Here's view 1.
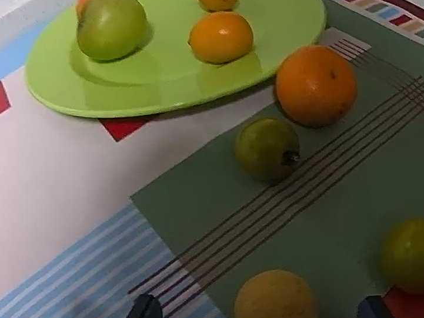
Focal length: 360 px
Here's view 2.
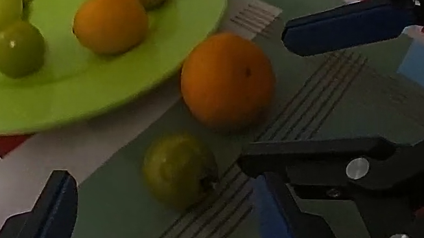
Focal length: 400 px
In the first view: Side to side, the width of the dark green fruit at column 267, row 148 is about 2.8 cm.
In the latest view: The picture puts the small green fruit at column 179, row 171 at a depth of 14.0 cm.
